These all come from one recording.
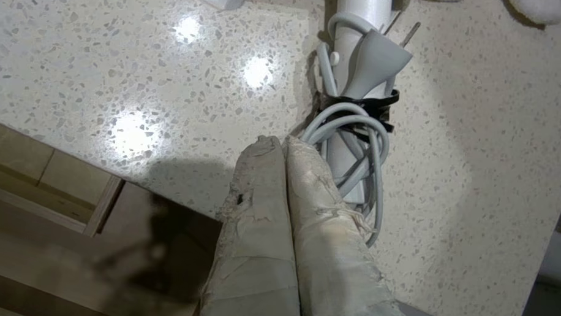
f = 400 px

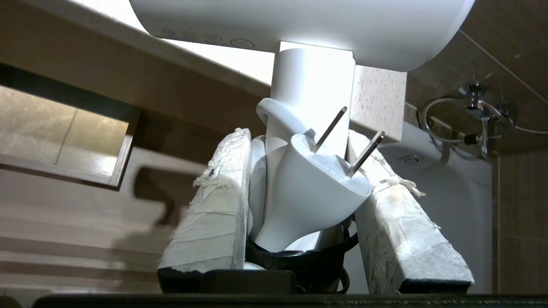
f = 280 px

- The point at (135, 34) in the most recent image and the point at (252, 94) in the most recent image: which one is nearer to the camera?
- Weighing the point at (135, 34) in the most recent image against the point at (252, 94) in the most recent image for camera distance, the nearer is the point at (135, 34) in the most recent image.
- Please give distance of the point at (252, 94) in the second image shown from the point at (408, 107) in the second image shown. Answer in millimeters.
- The segment joining the point at (252, 94) in the second image shown and the point at (408, 107) in the second image shown has a length of 706mm.
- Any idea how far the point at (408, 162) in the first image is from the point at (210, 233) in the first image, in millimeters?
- A straight line from the point at (408, 162) in the first image to the point at (210, 233) in the first image would be 601mm long.
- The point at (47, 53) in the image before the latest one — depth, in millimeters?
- Relative to the camera, the point at (47, 53) in the image before the latest one sits at a depth of 244mm.
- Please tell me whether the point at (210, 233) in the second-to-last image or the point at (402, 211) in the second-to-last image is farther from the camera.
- Of the point at (210, 233) in the second-to-last image and the point at (402, 211) in the second-to-last image, the more distant from the viewpoint is the point at (210, 233) in the second-to-last image.
